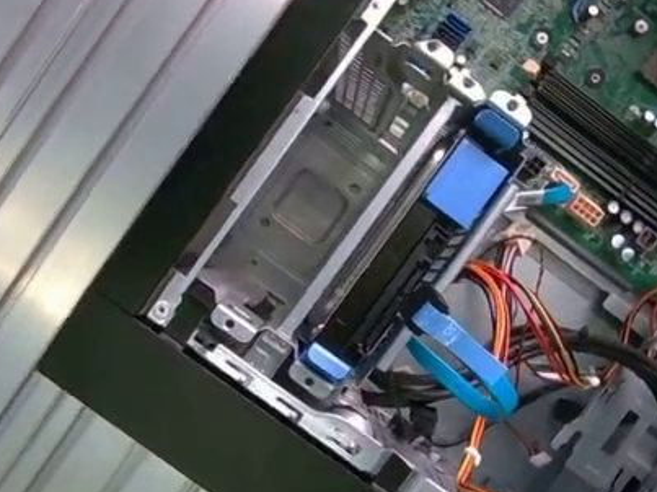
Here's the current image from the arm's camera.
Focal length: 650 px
> Now find how far the disk at (413, 267) is from the motherboard at (656, 82).
About 0.233 m
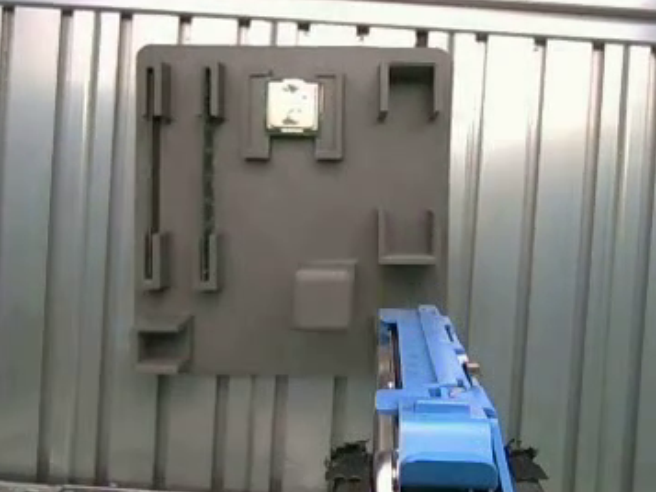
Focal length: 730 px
> Now find how far the spot at pixel (557, 22) is from the spot at pixel (541, 112).
About 0.062 m
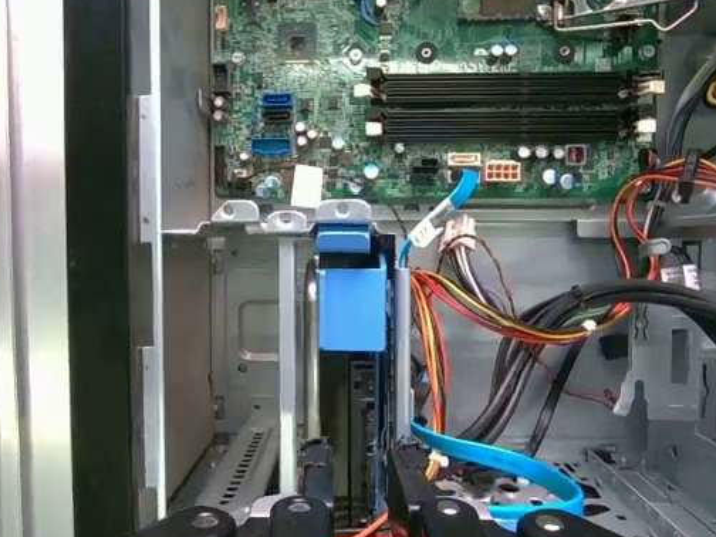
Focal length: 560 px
> Now find how far the spot at pixel (428, 61) is from the disk at (351, 301).
About 0.189 m
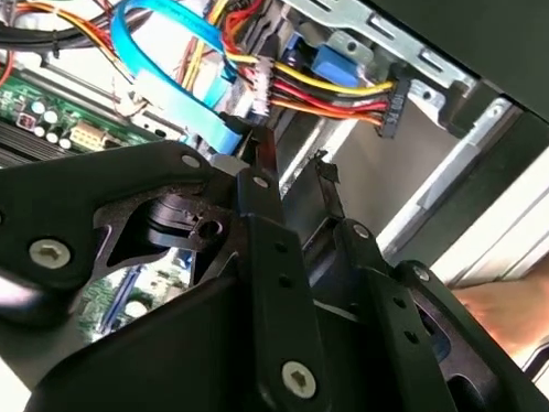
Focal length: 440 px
> Now find how far the spot at pixel (404, 293) is from the blue rail at (333, 61).
About 0.092 m
